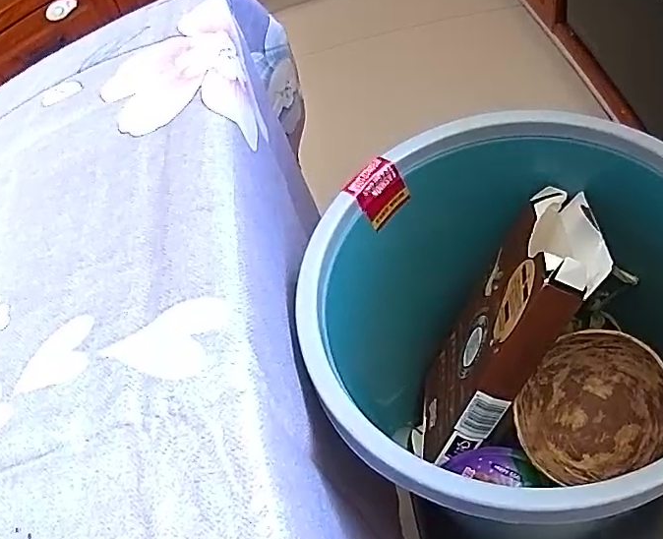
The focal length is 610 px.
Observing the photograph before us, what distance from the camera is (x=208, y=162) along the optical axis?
1.000 feet

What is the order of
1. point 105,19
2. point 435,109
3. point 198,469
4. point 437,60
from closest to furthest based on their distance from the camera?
point 198,469, point 435,109, point 437,60, point 105,19

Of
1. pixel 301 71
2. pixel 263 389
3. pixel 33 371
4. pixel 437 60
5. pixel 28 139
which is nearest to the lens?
pixel 263 389

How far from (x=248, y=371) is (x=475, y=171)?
20.8 cm

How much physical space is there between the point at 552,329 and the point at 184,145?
0.22m

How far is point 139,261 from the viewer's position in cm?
27.8

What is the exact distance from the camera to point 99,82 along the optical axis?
0.41 m

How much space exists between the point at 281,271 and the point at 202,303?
80 millimetres

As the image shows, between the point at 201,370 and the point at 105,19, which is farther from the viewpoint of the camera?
the point at 105,19

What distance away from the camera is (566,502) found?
207 mm

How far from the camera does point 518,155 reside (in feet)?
1.17

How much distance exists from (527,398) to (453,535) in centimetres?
25.7

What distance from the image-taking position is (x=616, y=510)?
0.21 meters

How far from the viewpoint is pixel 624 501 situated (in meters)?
0.20

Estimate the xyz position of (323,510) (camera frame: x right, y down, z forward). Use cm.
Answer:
(-0.6, 9.9, 23.9)

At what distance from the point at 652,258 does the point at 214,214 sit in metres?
0.26

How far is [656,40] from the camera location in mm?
642

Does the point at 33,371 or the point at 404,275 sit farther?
the point at 404,275

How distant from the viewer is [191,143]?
0.32m

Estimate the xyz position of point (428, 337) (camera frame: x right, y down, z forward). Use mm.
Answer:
(75, 53, 462)

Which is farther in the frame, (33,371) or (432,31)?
(432,31)

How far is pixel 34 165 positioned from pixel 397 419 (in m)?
0.33

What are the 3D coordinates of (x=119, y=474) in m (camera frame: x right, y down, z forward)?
(-0.084, 0.072, 0.213)
